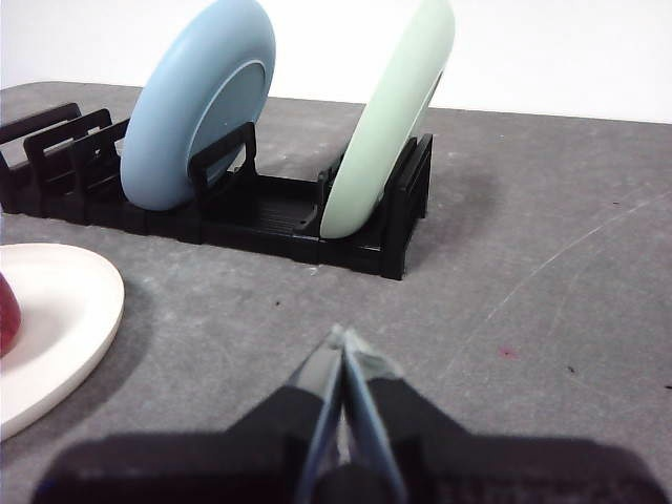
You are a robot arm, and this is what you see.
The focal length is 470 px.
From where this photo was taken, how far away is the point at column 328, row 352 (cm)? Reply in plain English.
Looking through the camera, the point at column 328, row 352 is about 11.3 centimeters away.
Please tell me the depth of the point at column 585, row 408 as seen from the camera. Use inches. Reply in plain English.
The estimated depth of the point at column 585, row 408 from the camera is 10.4 inches.
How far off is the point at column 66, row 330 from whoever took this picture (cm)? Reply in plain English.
From the lens, the point at column 66, row 330 is about 31.9 centimeters away.
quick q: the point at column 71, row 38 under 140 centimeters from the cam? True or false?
True
